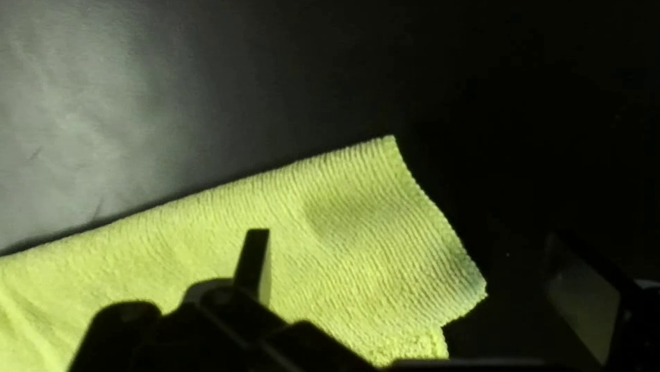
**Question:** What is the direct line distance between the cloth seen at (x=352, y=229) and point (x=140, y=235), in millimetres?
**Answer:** 85

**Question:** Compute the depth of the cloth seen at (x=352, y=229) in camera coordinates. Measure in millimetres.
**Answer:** 182

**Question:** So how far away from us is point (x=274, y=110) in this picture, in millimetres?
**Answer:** 179

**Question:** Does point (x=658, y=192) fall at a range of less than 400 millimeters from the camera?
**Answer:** yes

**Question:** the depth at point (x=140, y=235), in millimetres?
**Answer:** 200

